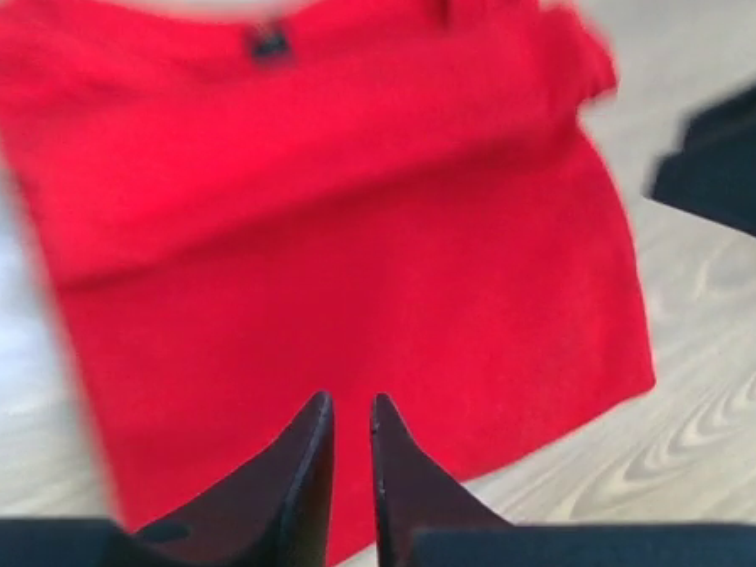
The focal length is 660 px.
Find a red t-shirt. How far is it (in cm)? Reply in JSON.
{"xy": [321, 233], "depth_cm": 24.0}
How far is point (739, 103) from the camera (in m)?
0.181
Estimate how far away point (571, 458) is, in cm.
30.9
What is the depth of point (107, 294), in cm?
22.2
